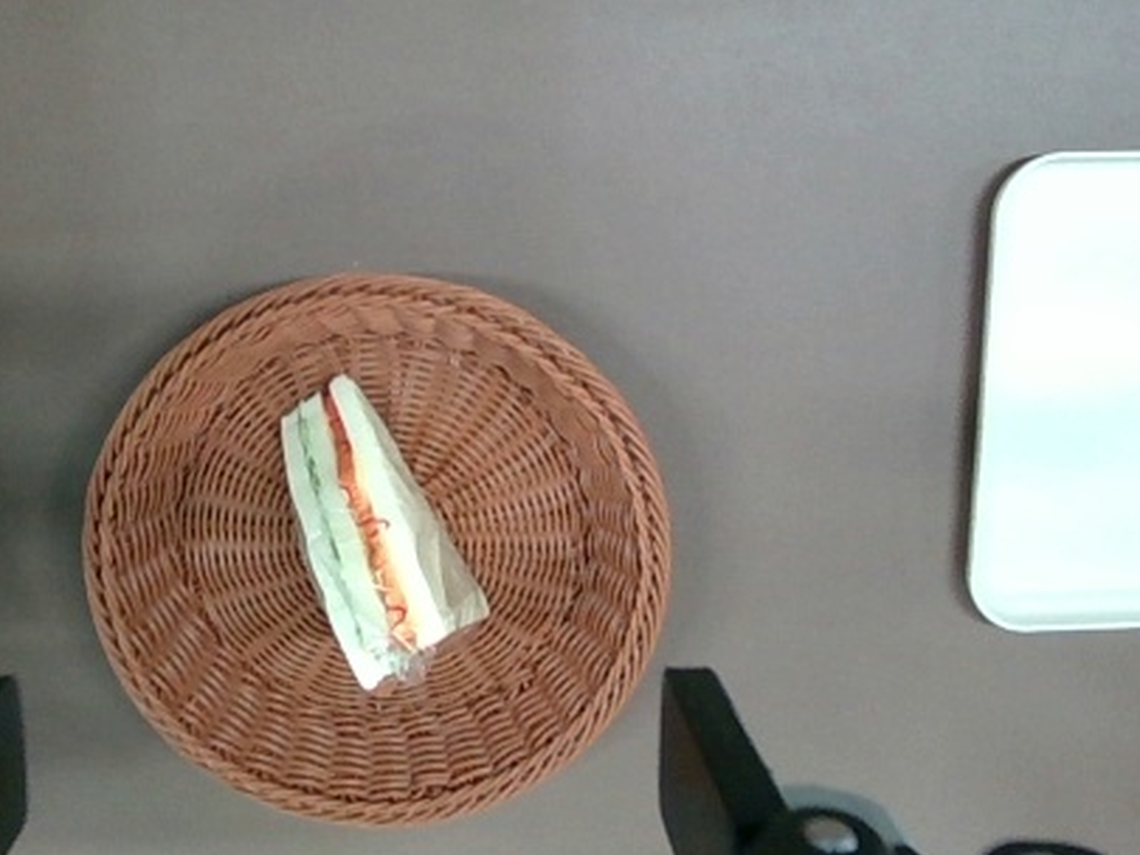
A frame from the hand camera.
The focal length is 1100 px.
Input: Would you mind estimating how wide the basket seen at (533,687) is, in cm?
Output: about 29.3 centimetres
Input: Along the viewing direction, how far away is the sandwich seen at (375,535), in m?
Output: about 0.501 metres
